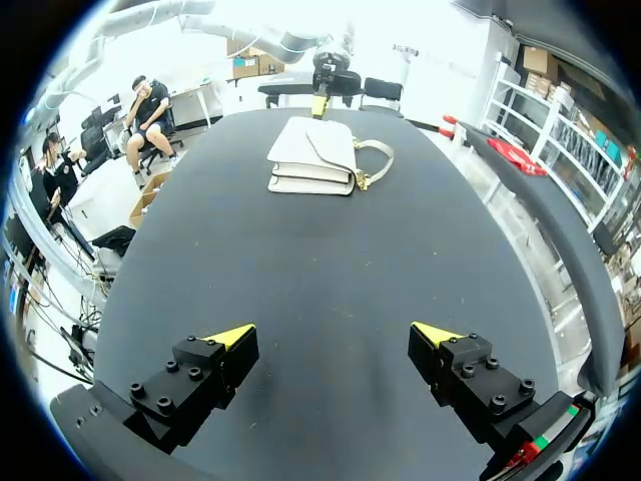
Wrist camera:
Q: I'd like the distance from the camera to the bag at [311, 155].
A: Roughly 29.3 centimeters from the viewpoint.
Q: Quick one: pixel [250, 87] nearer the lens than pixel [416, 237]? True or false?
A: false
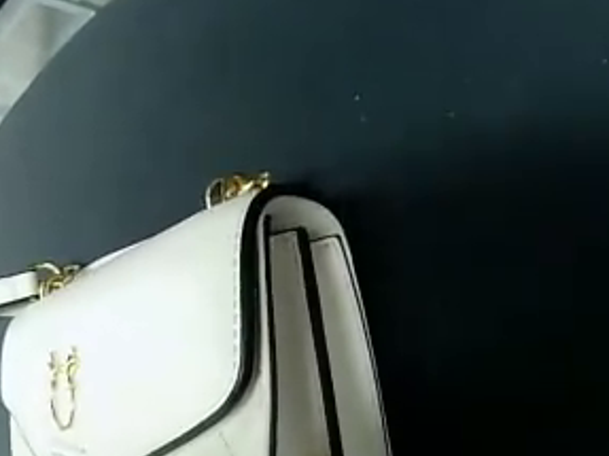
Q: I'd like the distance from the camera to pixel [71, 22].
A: Roughly 183.1 centimeters from the viewpoint.
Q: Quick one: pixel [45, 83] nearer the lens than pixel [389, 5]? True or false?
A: false
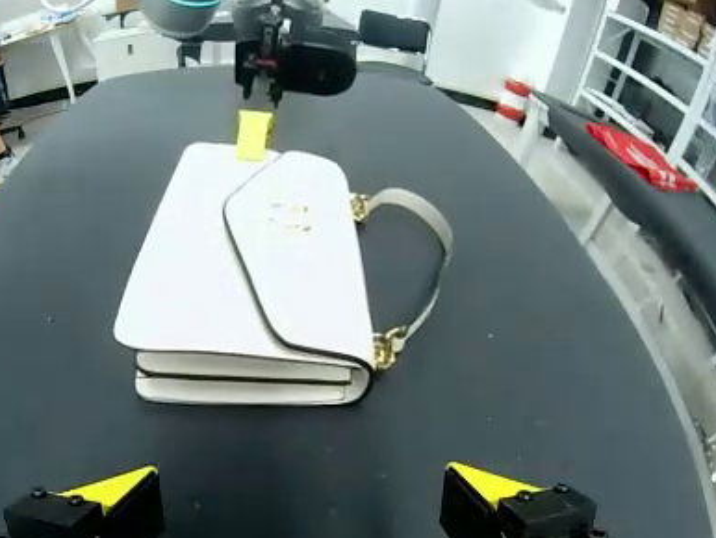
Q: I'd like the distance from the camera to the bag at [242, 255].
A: Roughly 20.3 centimeters from the viewpoint.
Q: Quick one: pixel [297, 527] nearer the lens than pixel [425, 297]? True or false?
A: true
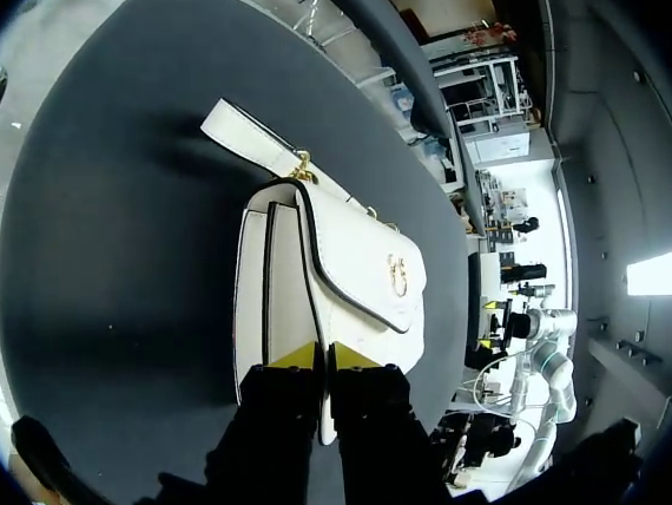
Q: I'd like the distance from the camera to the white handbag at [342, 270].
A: Roughly 12.1 centimeters from the viewpoint.
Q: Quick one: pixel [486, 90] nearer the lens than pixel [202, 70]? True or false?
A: false
